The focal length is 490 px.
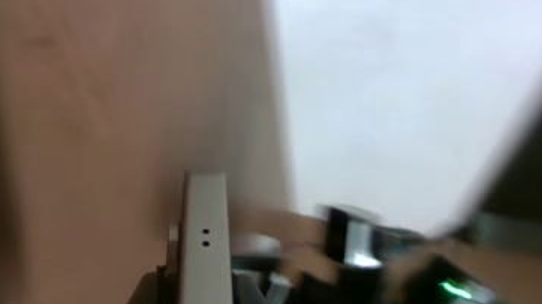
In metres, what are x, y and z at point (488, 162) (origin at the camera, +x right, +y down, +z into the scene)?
(0.368, 0.016, 0.882)

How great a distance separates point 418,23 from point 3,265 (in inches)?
21.77

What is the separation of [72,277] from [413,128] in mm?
667

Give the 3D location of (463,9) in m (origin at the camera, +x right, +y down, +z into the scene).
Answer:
(0.222, -0.167, 0.590)

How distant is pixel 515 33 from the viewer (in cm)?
61.2

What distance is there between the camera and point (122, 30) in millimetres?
275

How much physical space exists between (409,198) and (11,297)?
0.941 meters

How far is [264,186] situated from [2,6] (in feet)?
2.153

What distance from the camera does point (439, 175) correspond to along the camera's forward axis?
3.141 feet

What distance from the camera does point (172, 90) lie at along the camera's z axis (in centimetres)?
36.5

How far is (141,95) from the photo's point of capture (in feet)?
1.031

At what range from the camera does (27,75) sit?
202mm

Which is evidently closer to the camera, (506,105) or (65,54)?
(65,54)

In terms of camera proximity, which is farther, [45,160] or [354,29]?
[354,29]

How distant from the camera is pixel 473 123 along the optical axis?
0.791 metres

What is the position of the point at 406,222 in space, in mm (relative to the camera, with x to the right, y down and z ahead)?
(308, 161, 1182)

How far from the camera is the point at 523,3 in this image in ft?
1.864

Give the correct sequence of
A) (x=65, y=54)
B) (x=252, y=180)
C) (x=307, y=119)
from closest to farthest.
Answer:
(x=65, y=54), (x=252, y=180), (x=307, y=119)

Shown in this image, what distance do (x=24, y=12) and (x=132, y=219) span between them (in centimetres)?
17.7

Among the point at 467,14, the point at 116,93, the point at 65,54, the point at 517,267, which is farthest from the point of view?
the point at 517,267

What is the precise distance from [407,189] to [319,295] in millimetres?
706

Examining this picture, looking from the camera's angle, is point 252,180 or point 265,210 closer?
point 252,180

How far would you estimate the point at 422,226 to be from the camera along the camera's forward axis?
1.187m
